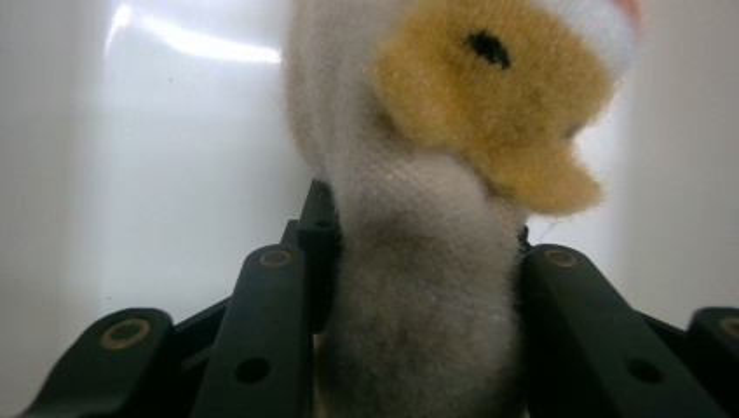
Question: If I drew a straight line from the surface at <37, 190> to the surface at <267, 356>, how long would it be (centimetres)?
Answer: 8.8 centimetres.

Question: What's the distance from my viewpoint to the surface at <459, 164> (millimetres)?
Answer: 67 millimetres.

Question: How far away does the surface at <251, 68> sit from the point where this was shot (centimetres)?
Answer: 11.6 centimetres.

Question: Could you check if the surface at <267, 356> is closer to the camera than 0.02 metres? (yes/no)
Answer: No.

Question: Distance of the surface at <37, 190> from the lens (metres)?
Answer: 0.098 metres.

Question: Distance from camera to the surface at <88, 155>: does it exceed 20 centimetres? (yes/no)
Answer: No.

